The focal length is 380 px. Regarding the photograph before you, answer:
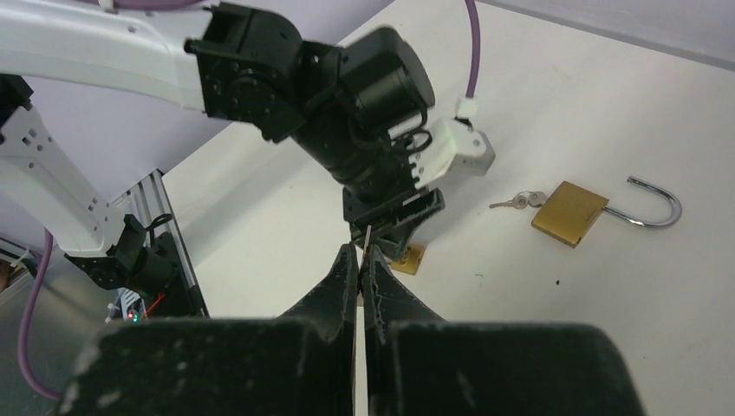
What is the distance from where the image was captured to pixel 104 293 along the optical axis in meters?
0.636

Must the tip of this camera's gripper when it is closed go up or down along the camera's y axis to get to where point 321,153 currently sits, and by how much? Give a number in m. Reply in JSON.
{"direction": "up", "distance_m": 0.064}

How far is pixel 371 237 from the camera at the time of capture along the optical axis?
37.4cm

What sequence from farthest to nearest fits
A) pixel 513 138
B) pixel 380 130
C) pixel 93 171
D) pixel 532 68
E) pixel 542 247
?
pixel 93 171, pixel 532 68, pixel 513 138, pixel 542 247, pixel 380 130

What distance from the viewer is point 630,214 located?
39.6 cm

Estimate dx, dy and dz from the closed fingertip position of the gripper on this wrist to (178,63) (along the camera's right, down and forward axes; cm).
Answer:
(-12.5, -11.5, 10.2)

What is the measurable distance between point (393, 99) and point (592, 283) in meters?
0.276

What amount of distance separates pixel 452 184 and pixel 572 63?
26.3 cm

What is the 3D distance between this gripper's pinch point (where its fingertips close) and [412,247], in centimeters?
31.8

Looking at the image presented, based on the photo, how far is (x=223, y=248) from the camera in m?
0.594

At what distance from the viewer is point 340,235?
1.715 ft

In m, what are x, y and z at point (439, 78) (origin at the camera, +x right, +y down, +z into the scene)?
(0.124, -0.221, 0.631)

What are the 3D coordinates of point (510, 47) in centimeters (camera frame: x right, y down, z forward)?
(23.7, -26.6, 61.2)

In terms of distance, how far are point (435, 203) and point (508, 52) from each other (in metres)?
0.396

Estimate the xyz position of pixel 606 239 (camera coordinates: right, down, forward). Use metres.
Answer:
(0.253, 0.032, 0.391)

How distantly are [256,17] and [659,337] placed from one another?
42.9 cm

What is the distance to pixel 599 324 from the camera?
13.82 inches

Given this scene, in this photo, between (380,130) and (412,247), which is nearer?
(380,130)

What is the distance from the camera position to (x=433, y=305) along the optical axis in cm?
41.8

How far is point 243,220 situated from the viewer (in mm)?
612

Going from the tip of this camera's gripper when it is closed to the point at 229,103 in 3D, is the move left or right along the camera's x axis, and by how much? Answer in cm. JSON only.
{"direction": "left", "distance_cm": 9.7}

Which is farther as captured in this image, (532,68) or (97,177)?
(97,177)

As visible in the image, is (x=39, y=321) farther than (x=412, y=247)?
Yes

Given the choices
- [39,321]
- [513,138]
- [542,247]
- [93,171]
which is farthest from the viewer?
[93,171]

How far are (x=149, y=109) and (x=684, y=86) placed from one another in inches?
33.98

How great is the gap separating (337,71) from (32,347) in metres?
0.722

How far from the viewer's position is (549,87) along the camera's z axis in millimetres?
534
